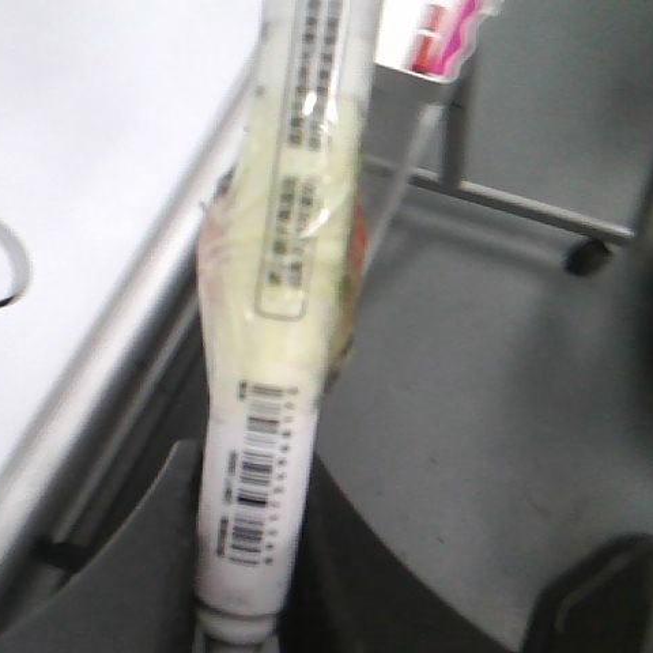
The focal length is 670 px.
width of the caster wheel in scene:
5.5 cm
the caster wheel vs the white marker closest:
The white marker
